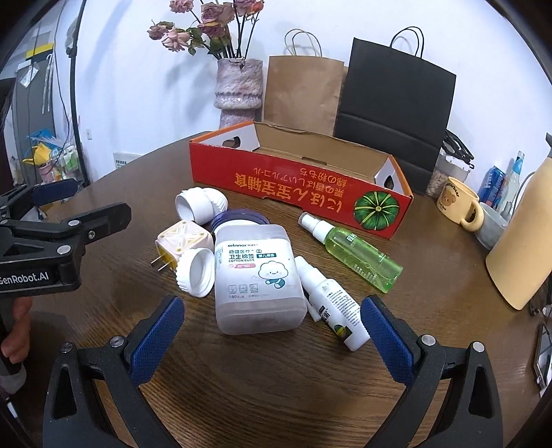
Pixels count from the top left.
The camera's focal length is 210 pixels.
Using depth, how far is the cotton-bud jar at <257, 279> from the red box at <297, 193>? Use a full sentence.
Measured in 3D, the distance from the cotton-bud jar at <257, 279> to the red box at <297, 193> is 6.4 in.
What would you say the width of the cotton-bud jar at <257, 279> is? Use a full sentence.
From the image, the width of the cotton-bud jar at <257, 279> is estimated at 2.3 in.
Okay, the cotton-bud jar at <257, 279> versus the red box at <297, 193>: which one's closer to the camera? Use a full sentence.
Of the cotton-bud jar at <257, 279> and the red box at <297, 193>, nearest the camera position is the cotton-bud jar.
